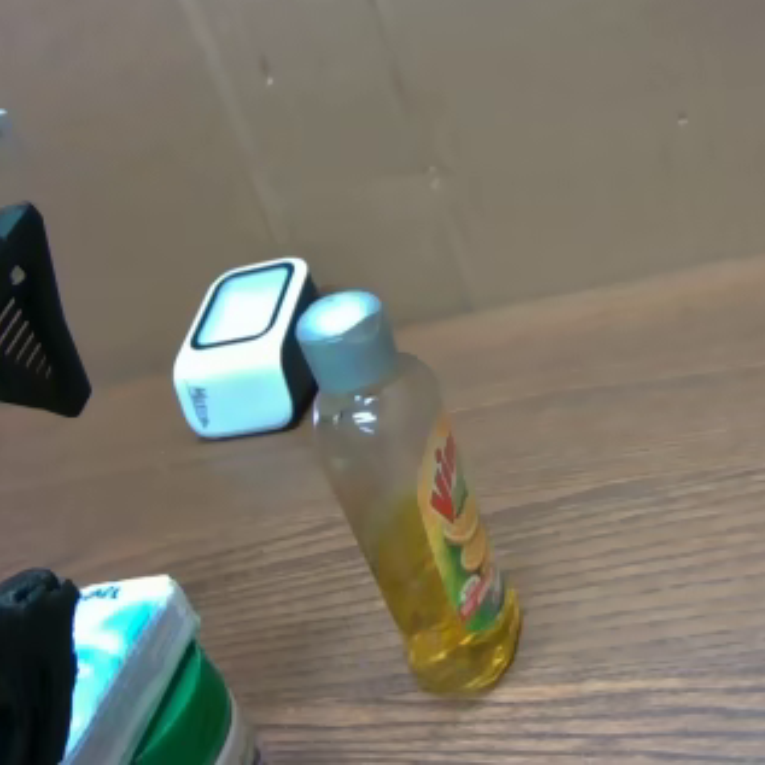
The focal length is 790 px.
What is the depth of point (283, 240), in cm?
65.9
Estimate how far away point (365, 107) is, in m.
0.598
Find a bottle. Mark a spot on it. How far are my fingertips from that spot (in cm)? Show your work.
Where the fingertips would meet: at (486, 615), depth ≈ 9.5 cm
Bottle: at (384, 440), depth ≈ 27.3 cm
Ahead = object depth − fingertip depth = 27.3 − 9.5 = 17.8 cm
Right of the fingertips ≈ -3.6 cm
Down from the fingertips ≈ 0.4 cm
Total distance = √(ahead² + right² + down²) = √(17.8² + (-3.6)² + 0.4²) = 18.2 cm
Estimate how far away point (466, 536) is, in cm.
29.5
